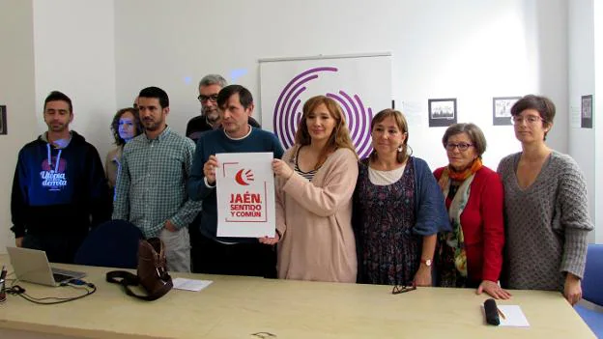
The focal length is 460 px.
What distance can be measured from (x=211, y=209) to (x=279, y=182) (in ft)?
1.46

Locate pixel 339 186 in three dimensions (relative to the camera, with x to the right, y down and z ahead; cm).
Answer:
(18, 8, 211)

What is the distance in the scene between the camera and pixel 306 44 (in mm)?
3984

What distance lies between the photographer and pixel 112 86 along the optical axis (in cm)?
440

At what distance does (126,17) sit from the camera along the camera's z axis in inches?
173

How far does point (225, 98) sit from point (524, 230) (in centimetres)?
157

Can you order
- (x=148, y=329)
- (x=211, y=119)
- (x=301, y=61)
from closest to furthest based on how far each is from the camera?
(x=148, y=329) → (x=211, y=119) → (x=301, y=61)

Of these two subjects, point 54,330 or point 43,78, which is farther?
point 43,78

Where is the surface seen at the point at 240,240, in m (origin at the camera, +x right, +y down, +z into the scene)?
(-0.32, 0.37, 2.40)

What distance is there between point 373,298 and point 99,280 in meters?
1.33

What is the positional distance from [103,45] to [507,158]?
12.0 ft

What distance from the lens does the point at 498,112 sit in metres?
3.69

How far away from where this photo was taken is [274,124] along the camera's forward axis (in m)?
4.09

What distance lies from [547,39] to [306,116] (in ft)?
8.03

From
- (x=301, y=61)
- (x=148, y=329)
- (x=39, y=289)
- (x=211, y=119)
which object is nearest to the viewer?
(x=148, y=329)

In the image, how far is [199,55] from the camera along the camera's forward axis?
4.21 metres

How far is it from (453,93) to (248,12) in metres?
1.91

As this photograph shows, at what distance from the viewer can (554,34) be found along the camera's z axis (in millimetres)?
3586

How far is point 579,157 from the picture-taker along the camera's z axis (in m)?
3.42

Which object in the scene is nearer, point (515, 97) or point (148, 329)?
point (148, 329)

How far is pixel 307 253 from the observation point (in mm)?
2180

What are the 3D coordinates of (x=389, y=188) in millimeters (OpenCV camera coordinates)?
(411, 90, 2133)

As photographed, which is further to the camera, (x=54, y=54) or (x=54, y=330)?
(x=54, y=54)
